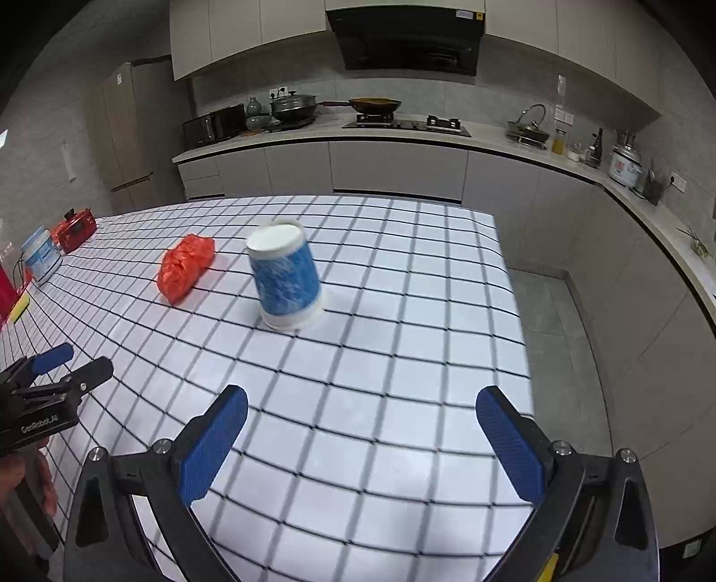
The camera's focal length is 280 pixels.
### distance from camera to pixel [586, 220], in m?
1.199m

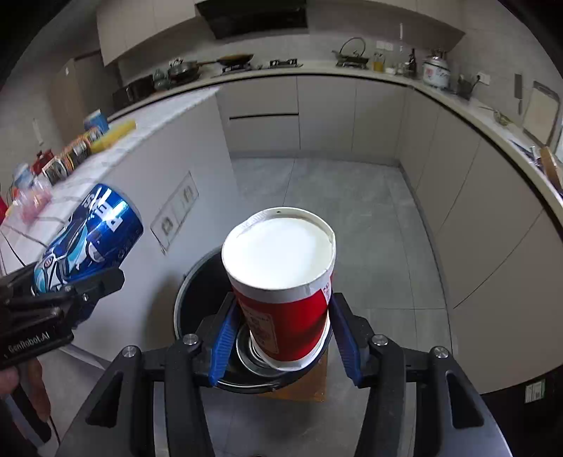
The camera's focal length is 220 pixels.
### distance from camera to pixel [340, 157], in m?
1.719m

